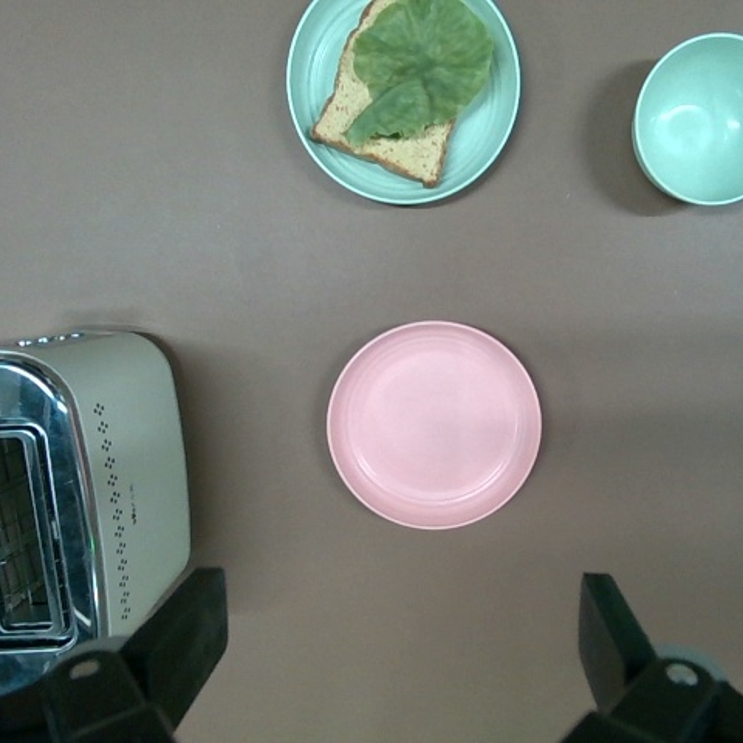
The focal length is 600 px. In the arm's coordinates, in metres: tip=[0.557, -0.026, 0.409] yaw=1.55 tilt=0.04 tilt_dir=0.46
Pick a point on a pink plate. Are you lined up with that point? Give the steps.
Pink plate: pixel (432, 409)
Where the gripper would land: (424, 391)
Offset right in the picture ≈ 0.007 m
Offset up in the picture ≈ -0.018 m
Picture right, in the arm's axes = (cos(yaw), sin(yaw)) = (cos(1.55), sin(1.55)) = (0.021, 1.000)
Picture up, in the arm's axes = (-sin(yaw), cos(yaw)) = (-1.000, 0.021)
Move = offset right × picture right + offset up × picture up = 0.007 × (0.021, 1.000) + (-0.018) × (-1.000, 0.021) = (0.018, 0.007) m
New position = tip + move = (0.557, -0.026) + (0.018, 0.007) = (0.575, -0.019) m
Distance to move = √(0.018² + 0.007²) = 0.019 m
Lined up (within 0.02 m)? 0.019 < 0.02, so yes
